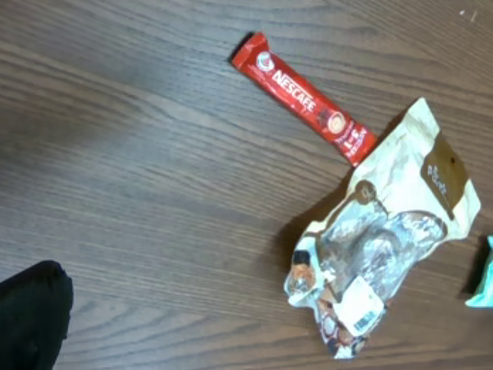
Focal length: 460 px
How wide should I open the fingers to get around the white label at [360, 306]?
4.0cm
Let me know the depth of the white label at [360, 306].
41.7cm
